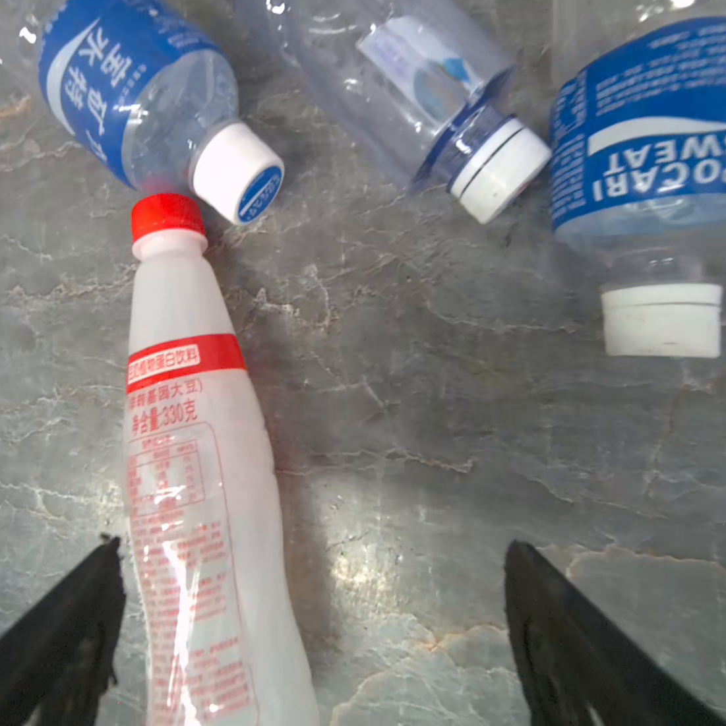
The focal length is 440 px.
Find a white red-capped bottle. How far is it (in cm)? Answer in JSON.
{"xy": [228, 669], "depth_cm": 13.2}
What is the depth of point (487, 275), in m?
0.187
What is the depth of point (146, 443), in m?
0.151
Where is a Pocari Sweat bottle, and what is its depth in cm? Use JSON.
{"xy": [672, 180], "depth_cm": 12.5}
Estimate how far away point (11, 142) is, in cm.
23.2
